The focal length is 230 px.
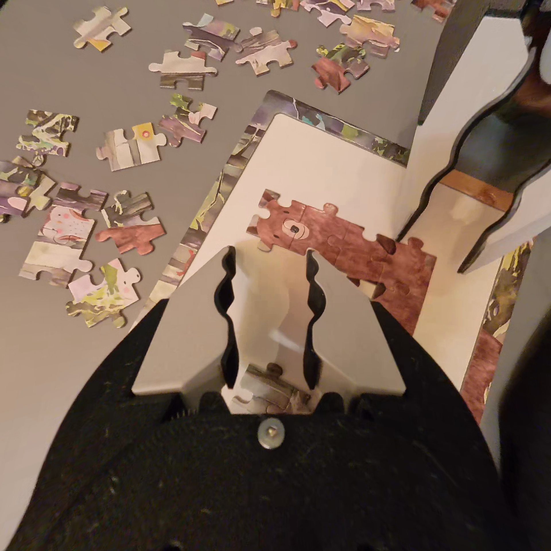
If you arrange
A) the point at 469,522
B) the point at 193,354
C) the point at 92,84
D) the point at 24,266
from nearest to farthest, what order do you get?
the point at 469,522, the point at 193,354, the point at 24,266, the point at 92,84

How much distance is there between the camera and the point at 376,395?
0.062 metres

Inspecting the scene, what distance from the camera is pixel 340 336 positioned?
0.079 metres

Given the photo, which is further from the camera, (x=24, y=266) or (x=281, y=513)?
(x=24, y=266)

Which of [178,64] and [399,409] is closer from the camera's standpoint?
[399,409]

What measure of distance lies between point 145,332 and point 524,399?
20.7 centimetres

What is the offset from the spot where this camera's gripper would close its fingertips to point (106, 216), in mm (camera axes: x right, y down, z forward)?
(-113, -25, 2)

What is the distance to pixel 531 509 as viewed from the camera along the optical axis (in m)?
0.118

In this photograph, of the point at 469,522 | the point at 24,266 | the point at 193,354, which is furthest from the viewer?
the point at 24,266

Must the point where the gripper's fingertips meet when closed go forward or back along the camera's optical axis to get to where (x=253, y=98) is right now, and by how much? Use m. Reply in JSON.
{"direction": "forward", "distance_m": 0.022}

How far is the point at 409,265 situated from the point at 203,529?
0.163m

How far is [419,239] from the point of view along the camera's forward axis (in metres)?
0.159

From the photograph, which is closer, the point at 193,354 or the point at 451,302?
the point at 193,354

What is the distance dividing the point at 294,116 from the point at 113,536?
212mm

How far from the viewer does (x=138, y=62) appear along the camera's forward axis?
0.175 m

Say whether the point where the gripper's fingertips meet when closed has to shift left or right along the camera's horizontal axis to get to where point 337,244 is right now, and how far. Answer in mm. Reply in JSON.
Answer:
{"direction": "right", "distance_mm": 42}

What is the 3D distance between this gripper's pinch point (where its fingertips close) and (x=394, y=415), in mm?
111

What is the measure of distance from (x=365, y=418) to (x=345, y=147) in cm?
17.1

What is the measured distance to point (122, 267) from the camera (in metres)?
0.150

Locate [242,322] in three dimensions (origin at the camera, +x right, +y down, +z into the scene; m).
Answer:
(-0.021, 0.030, 0.146)

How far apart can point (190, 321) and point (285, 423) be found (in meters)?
0.049

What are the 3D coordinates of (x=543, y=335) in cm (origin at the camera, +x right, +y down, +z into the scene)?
(17.2, 3.8, 14.9)

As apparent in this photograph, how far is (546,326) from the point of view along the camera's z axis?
0.152 meters

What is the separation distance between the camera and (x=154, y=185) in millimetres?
161

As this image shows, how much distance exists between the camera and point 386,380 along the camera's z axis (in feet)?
0.213

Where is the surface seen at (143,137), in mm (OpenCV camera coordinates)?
(-94, -98, 164)

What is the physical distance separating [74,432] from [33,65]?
0.262 m
